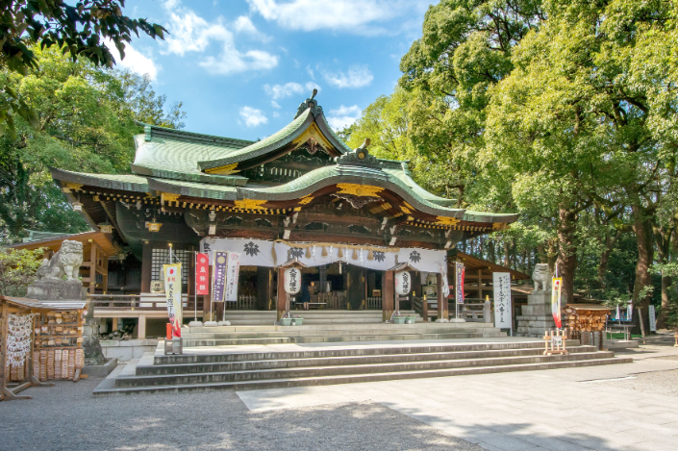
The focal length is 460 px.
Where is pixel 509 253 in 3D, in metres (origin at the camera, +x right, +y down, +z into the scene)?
(11.64, 1.89, 31.50)

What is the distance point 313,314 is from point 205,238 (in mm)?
4183

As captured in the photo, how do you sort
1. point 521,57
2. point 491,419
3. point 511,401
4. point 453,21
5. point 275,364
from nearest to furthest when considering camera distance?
point 491,419
point 511,401
point 275,364
point 521,57
point 453,21

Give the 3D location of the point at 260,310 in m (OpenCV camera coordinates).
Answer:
(-2.55, 2.73, 14.93)

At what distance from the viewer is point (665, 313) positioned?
2297 centimetres

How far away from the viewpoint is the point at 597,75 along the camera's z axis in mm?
14131

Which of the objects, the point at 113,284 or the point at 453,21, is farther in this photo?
the point at 453,21

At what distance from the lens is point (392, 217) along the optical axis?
1401cm

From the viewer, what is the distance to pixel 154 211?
1237 centimetres

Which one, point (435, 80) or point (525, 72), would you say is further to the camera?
point (435, 80)

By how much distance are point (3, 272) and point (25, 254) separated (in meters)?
0.68

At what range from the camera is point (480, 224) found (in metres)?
14.8

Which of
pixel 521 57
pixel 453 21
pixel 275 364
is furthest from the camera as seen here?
pixel 453 21

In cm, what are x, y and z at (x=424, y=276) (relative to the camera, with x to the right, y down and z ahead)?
(327, 194, 1760)

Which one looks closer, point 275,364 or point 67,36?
point 67,36

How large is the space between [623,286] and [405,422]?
31.1 meters

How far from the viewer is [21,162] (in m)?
22.1

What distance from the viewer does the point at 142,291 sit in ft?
40.3

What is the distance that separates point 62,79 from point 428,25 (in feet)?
60.6

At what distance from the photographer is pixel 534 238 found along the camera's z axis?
17.5 meters

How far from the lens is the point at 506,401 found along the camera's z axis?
7058mm

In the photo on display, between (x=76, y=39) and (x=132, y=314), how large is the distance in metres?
8.94

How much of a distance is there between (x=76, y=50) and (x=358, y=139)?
2584cm
